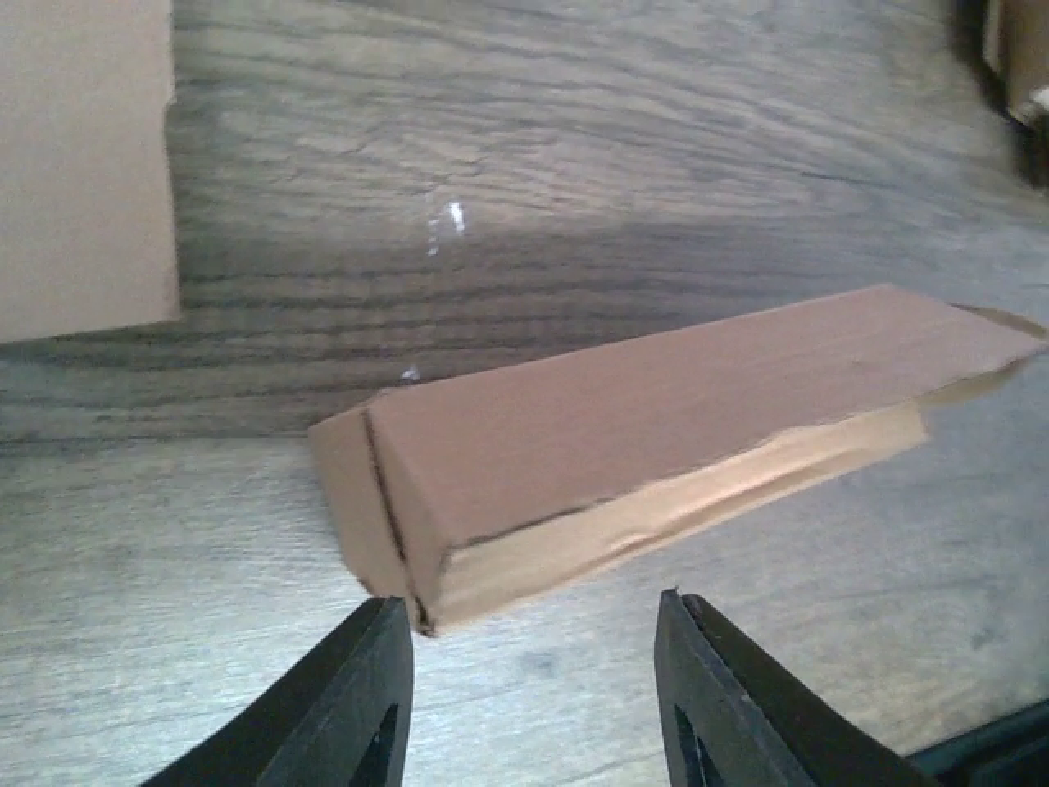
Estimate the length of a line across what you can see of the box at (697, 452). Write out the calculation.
True span ≈ 5.1 cm
Endpoints: (653, 335), (723, 519)
Span in pixels = √((723 − 653)² + (519 − 335)²) = 197 px
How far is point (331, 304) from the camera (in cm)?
22.4
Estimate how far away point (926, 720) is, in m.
0.334
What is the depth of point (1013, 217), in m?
0.401
